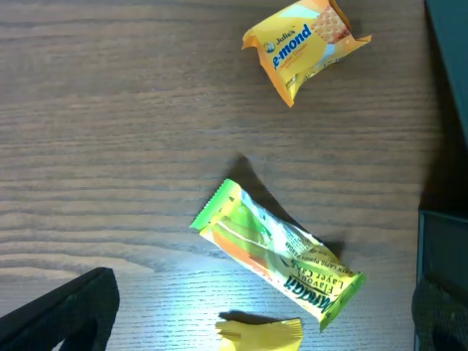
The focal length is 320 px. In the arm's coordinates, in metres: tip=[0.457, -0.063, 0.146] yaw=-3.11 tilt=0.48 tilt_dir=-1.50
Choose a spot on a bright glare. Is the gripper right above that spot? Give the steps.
Bright glare: at (162, 290)
Where the gripper would land: (265, 225)
Gap right in the picture ~ -0.080 m
Gap up in the picture ~ -0.056 m
Picture right, in the arm's axes = (cos(yaw), sin(yaw)) = (cos(-3.11), sin(-3.11)) = (-1.000, -0.032)
Picture up, in the arm's axes = (-sin(yaw), cos(yaw)) = (0.032, -1.000)
Move = gap right * picture right + gap up * picture up = -0.080 * (-1.000, -0.032) + (-0.056) * (0.032, -1.000) = (0.078, 0.059) m
New position = tip + move = (0.457, -0.063) + (0.078, 0.059) = (0.535, -0.004) m
Length of the move = sqrt(0.078**2 + 0.059**2) = 0.098 m
Lined up (within 0.02 m)? 0.098 >= 0.02, so no
